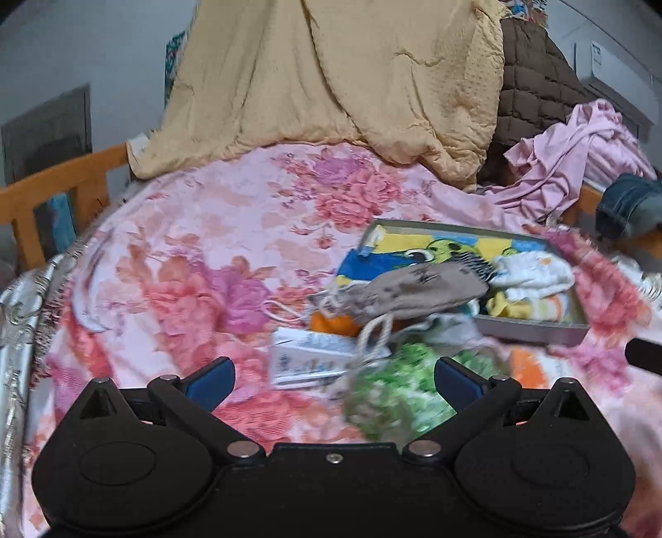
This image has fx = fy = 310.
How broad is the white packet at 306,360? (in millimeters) Maybe 68 millimeters.
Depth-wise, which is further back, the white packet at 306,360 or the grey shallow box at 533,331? My answer is the grey shallow box.
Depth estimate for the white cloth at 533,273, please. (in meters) Roughly 0.359 meters.
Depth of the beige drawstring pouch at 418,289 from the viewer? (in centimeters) Around 27.2 centimeters.
